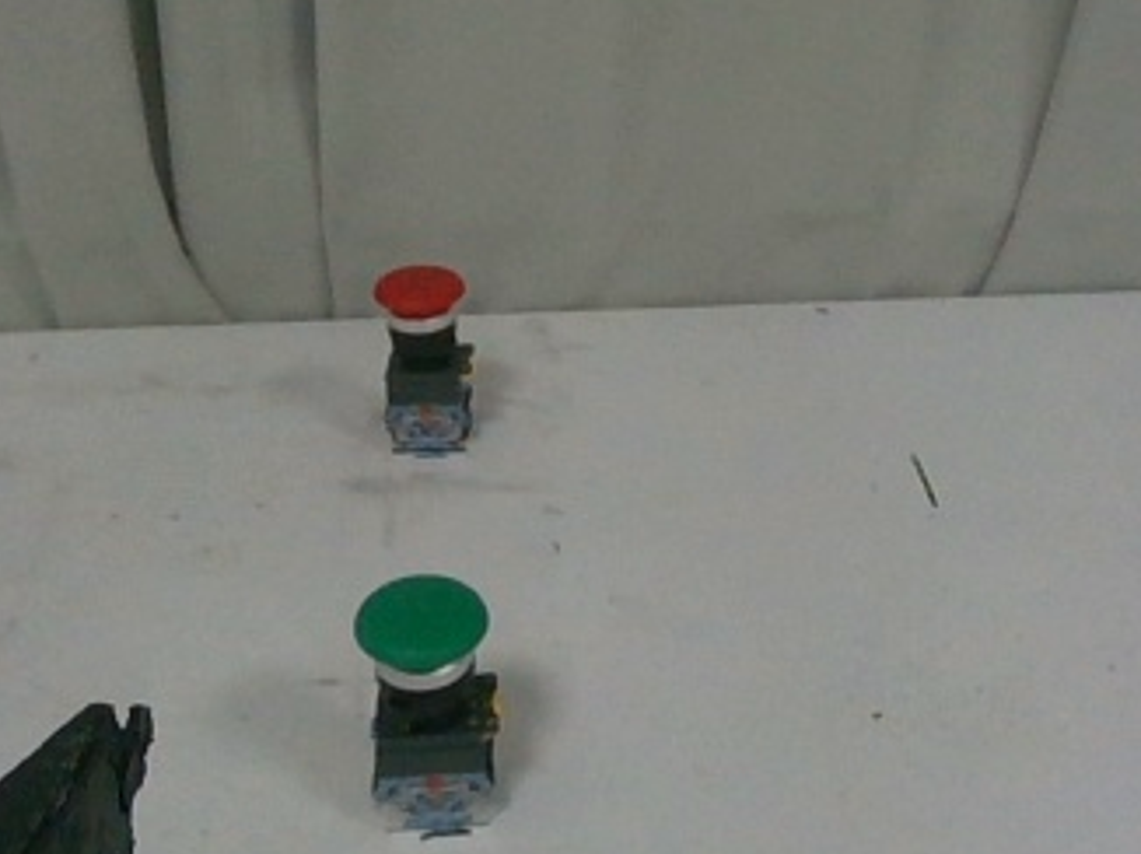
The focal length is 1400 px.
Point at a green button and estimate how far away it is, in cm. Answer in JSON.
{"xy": [418, 624], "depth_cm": 40.4}
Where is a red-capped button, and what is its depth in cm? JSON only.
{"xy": [418, 292], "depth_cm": 58.4}
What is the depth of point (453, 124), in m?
0.65
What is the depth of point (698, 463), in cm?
59.9
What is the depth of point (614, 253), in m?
0.70
